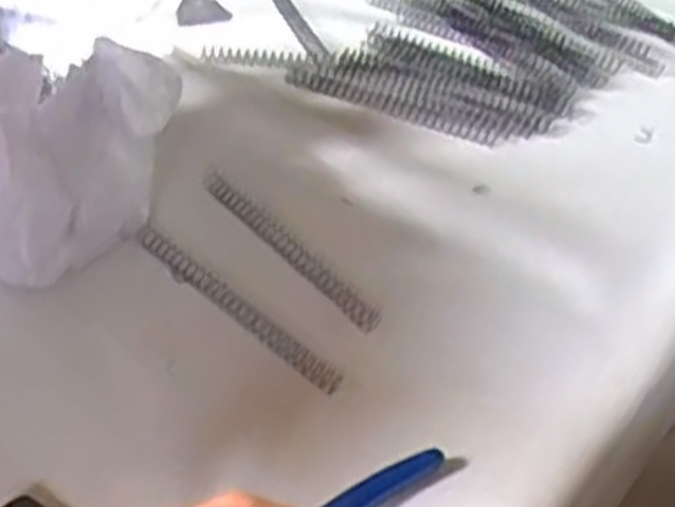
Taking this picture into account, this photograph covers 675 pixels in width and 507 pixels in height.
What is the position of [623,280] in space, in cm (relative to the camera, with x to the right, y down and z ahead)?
(16.3, 1.6, 58.3)

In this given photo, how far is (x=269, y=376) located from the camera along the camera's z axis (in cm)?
50.0

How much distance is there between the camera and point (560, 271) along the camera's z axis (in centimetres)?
57.8

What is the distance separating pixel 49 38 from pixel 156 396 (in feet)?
0.87

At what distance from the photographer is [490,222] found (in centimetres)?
61.1

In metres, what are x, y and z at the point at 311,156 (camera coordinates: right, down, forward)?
(-0.017, -0.061, 0.641)

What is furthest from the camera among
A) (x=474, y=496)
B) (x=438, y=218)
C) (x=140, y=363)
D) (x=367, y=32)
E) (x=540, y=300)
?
(x=367, y=32)

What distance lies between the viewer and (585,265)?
0.59 meters

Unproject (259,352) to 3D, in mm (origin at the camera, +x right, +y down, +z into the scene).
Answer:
(-40, 51, 509)

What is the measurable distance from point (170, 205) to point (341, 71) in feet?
0.68

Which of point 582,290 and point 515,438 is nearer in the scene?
point 515,438

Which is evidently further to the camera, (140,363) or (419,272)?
(419,272)

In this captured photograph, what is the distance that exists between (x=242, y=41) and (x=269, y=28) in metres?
0.03

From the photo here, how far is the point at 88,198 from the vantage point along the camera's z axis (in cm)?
52.6

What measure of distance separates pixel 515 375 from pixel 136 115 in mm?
231

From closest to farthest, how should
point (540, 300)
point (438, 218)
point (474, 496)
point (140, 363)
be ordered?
1. point (474, 496)
2. point (140, 363)
3. point (540, 300)
4. point (438, 218)

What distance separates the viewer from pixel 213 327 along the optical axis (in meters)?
0.52

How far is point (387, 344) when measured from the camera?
0.51 metres

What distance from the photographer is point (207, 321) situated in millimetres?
522

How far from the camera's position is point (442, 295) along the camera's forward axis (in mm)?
542

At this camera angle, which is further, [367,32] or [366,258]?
[367,32]

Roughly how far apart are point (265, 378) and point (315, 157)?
0.618 ft

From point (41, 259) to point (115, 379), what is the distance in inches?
3.05
